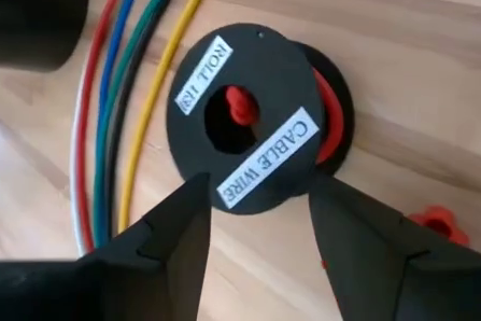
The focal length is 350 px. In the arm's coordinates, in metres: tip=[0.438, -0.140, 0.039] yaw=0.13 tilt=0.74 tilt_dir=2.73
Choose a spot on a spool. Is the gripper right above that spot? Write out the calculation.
Spool: pixel (260, 103)
Spot straight below the gripper: (272, 181)
Gap right in the image: about -0.004 m
Gap up in the image: about 0.025 m
Image right, in the arm's axes = (cos(yaw), sin(yaw)) = (cos(0.13), sin(0.13)) = (0.992, 0.130)
Image up, in the arm's axes = (-sin(yaw), cos(yaw)) = (-0.130, 0.992)
Move = gap right * image right + gap up * image up = -0.004 * (0.992, 0.130) + 0.025 * (-0.130, 0.992) = (-0.007, 0.024) m
Target = tip + move = (0.438, -0.140) + (-0.007, 0.024) = (0.431, -0.116) m
Distance to move = sqrt((-0.007)^2 + 0.024^2) = 0.025 m
Lined up (within 0.02 m)? 0.025 >= 0.02, so no
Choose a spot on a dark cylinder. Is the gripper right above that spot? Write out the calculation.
Dark cylinder: pixel (17, 14)
Spot straight below the gripper: (272, 181)
Gap right in the image: about -0.154 m
Gap up in the image: about 0.079 m
Image right, in the arm's axes = (cos(yaw), sin(yaw)) = (cos(0.13), sin(0.13)) = (0.992, 0.130)
Image up, in the arm's axes = (-sin(yaw), cos(yaw)) = (-0.130, 0.992)
Move = gap right * image right + gap up * image up = -0.154 * (0.992, 0.130) + 0.079 * (-0.130, 0.992) = (-0.163, 0.058) m
Target = tip + move = (0.438, -0.140) + (-0.163, 0.058) = (0.275, -0.082) m
Distance to move = sqrt((-0.163)^2 + 0.058^2) = 0.173 m
Lined up (within 0.02 m)? 0.173 >= 0.02, so no
